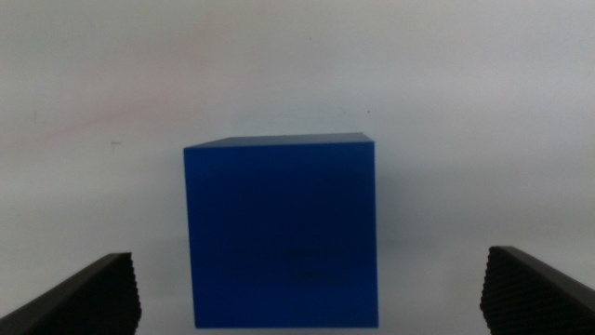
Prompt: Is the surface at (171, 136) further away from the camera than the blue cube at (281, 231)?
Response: yep

